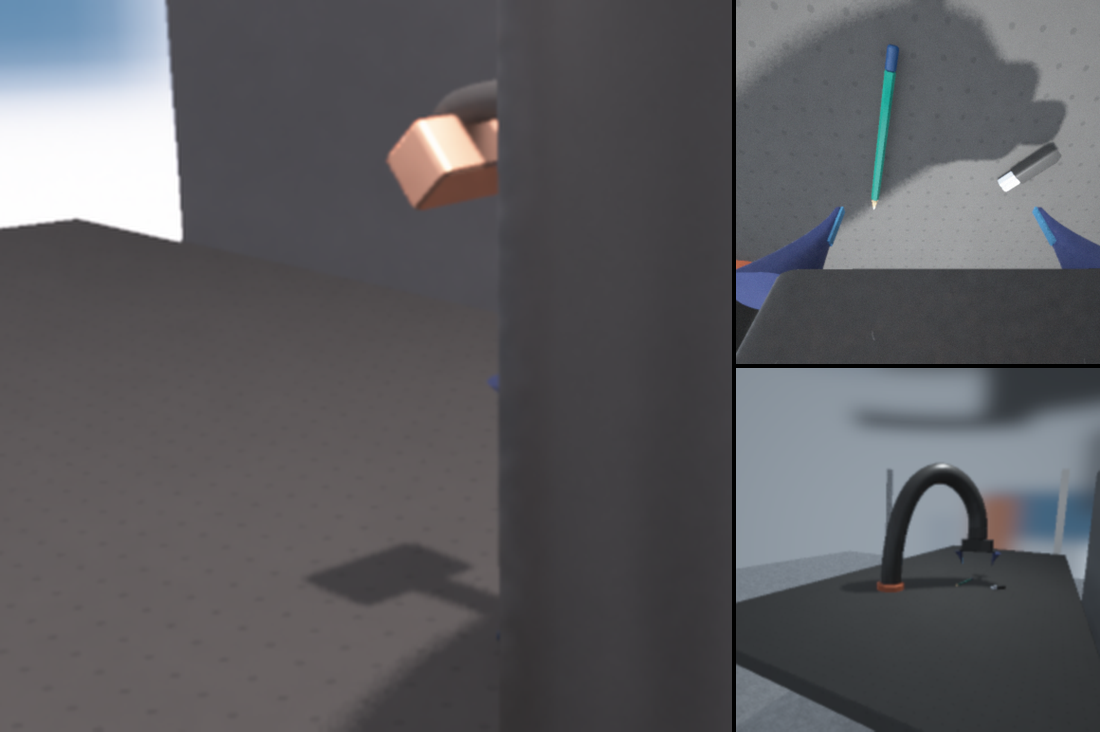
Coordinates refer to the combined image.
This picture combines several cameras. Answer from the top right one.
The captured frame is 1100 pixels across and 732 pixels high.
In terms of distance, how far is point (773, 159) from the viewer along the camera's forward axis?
7.48 inches

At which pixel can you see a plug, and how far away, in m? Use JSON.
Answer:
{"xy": [1031, 167], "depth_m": 0.184}

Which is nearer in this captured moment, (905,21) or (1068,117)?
(905,21)

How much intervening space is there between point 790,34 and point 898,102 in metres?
0.075

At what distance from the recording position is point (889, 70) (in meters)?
0.140

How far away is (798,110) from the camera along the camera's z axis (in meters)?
0.163

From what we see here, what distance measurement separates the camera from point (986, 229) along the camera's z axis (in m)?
0.256

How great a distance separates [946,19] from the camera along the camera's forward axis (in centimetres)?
13.0

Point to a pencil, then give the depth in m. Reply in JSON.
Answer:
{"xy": [884, 117], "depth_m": 0.161}

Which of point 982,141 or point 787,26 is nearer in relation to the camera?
point 787,26

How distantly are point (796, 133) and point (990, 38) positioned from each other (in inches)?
6.09

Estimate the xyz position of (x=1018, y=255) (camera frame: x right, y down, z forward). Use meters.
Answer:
(0.137, 0.100, 0.293)

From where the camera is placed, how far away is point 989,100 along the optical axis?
161mm

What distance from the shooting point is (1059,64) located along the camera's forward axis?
0.479 feet

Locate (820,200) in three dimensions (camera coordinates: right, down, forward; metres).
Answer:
(-0.096, 0.019, 0.221)

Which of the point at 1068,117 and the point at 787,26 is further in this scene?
the point at 1068,117

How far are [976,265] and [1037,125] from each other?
0.209 metres

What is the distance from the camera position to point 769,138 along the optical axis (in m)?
0.178
